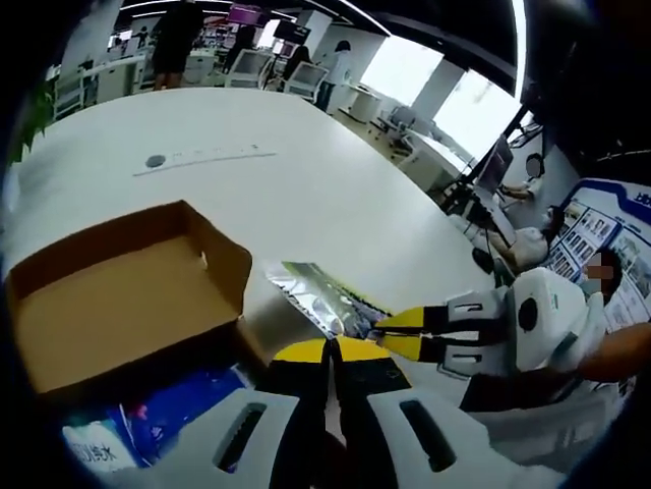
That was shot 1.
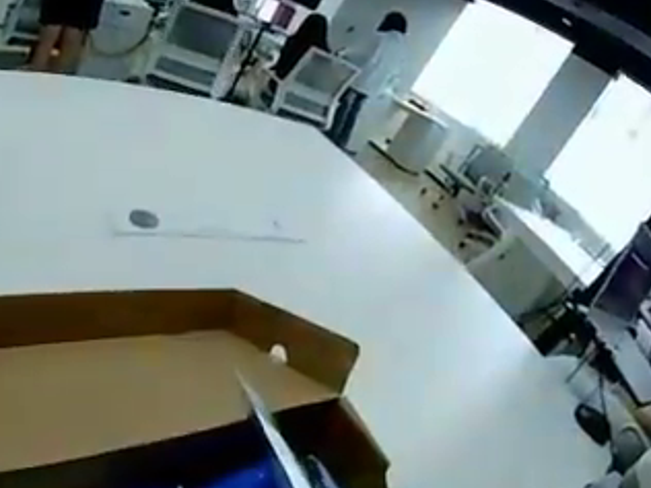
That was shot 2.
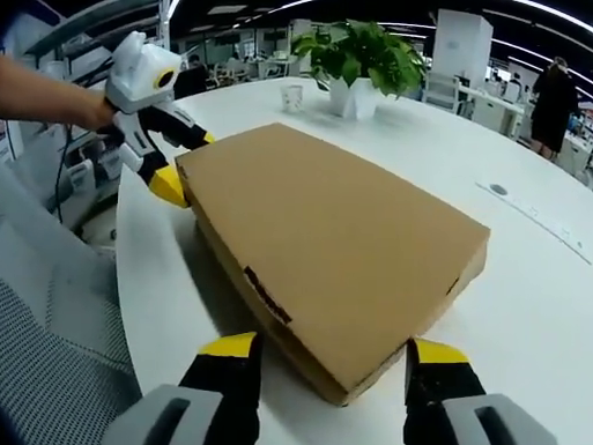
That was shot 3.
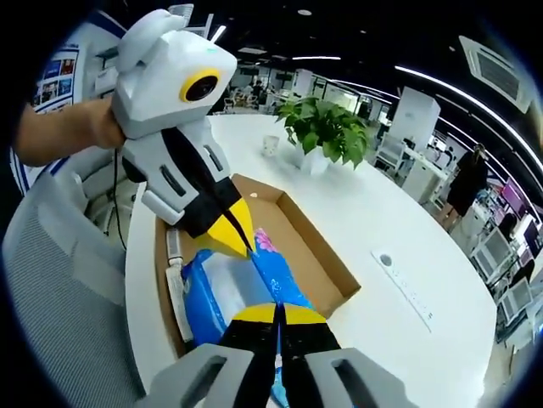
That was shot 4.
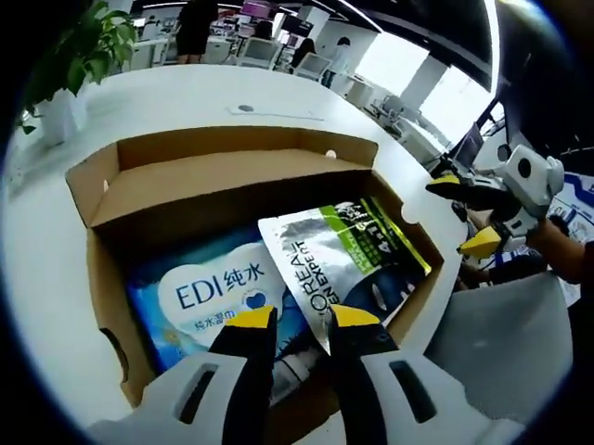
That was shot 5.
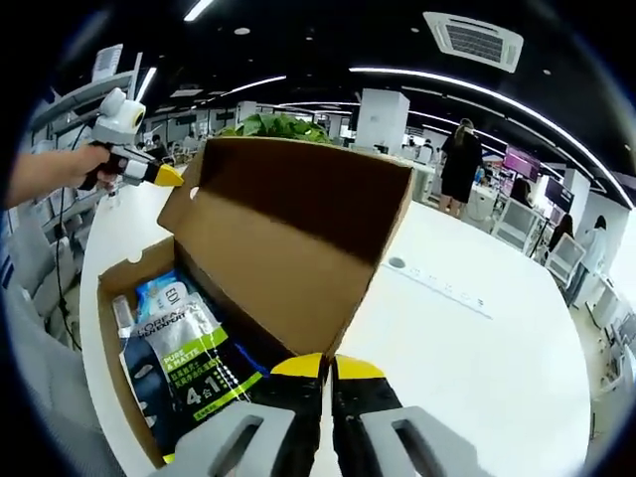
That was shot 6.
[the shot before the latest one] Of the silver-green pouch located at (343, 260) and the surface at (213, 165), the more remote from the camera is the surface at (213, 165).
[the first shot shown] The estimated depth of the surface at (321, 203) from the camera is 37 centimetres.
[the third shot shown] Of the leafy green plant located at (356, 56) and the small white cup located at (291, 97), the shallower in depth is the leafy green plant.
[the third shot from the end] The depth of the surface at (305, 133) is 56 centimetres.
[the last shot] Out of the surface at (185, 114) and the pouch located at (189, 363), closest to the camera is the pouch located at (189, 363).
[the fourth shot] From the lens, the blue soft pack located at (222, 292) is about 13 centimetres away.
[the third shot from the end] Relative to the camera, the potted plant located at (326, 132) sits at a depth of 54 centimetres.
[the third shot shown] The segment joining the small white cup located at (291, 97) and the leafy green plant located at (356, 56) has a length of 26 centimetres.
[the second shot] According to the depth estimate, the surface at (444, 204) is 469 centimetres from the camera.
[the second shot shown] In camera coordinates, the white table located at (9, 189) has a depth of 43 centimetres.
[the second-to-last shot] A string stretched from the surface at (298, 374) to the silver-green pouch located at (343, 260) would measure 10 centimetres.
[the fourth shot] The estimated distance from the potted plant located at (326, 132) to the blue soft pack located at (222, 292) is 58 centimetres.
